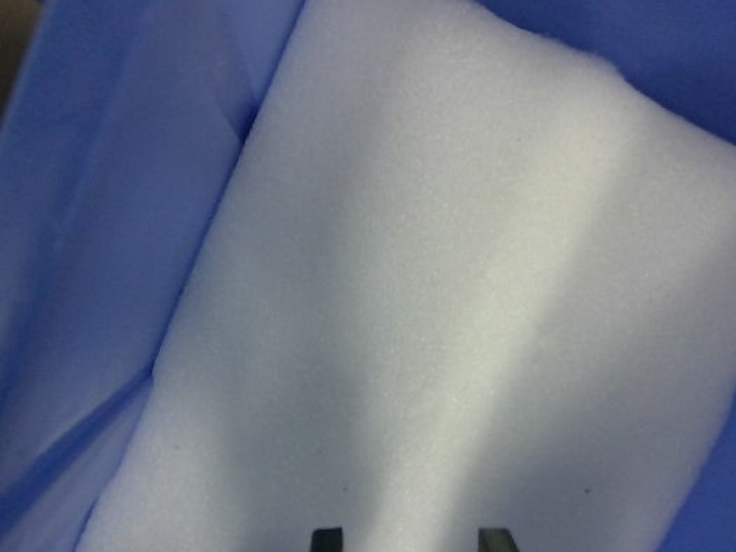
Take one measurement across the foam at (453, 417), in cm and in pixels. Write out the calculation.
Actual size ≈ 17.1 cm
Edge pixels: (179, 303), (674, 510)
Size in the image = √((674 - 179)² + (510 - 303)²) = 537 px
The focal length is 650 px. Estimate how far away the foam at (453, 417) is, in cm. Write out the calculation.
Distance = focal length · actual size / size in the image = 650 · 17.1 / 537 = 20.7 cm
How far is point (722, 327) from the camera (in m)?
0.207
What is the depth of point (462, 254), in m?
0.196
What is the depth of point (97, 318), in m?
0.113
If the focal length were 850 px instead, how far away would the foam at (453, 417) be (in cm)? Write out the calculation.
Distance = focal length · actual size / size in the image = 850 · 17.1 / 537 = 27.1 cm
